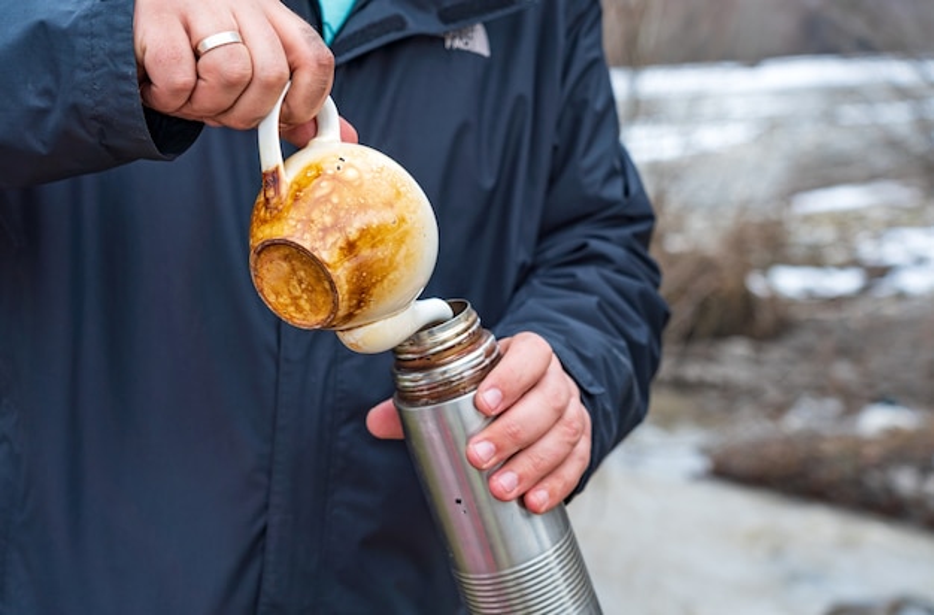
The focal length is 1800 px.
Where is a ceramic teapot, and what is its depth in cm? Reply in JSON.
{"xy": [342, 238], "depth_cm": 88.2}
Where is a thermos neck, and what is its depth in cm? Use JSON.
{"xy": [443, 358], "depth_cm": 94.9}
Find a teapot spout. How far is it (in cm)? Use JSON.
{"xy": [396, 327], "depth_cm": 93.2}
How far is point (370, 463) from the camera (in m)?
1.099
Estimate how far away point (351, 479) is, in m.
1.098
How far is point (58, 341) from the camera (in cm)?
105.6
